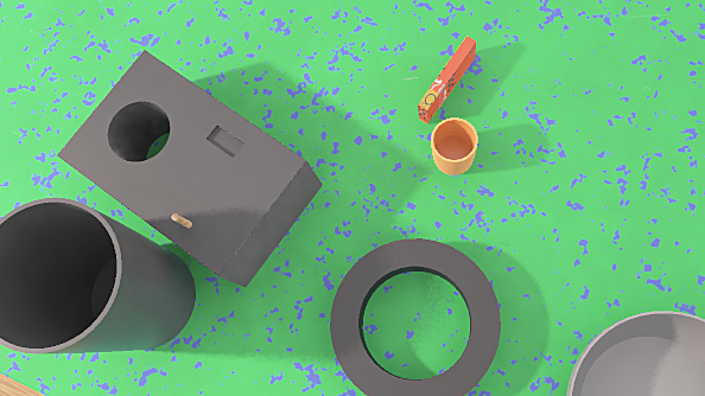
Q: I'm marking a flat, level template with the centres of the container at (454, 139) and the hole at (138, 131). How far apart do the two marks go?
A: around 21 centimetres
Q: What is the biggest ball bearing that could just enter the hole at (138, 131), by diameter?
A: around 4 centimetres
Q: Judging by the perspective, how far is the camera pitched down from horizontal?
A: around 73 deg
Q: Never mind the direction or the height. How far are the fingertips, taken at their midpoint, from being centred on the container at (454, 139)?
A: around 18 centimetres
